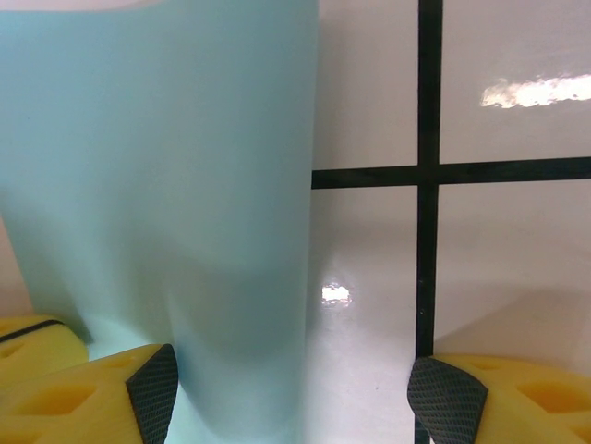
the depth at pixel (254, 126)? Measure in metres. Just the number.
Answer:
0.067
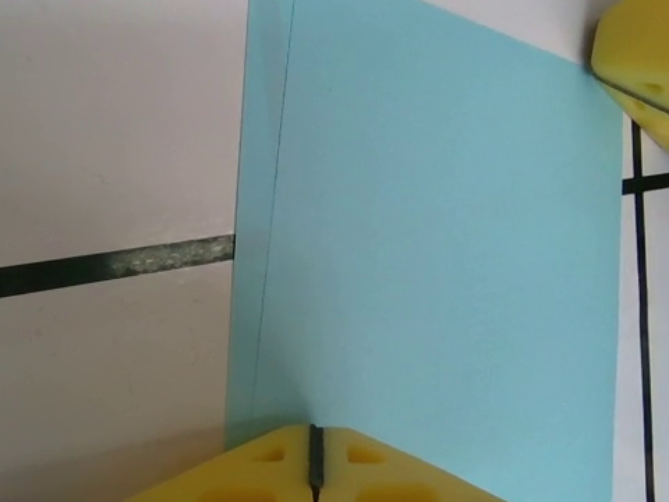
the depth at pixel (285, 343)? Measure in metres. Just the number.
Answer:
0.093
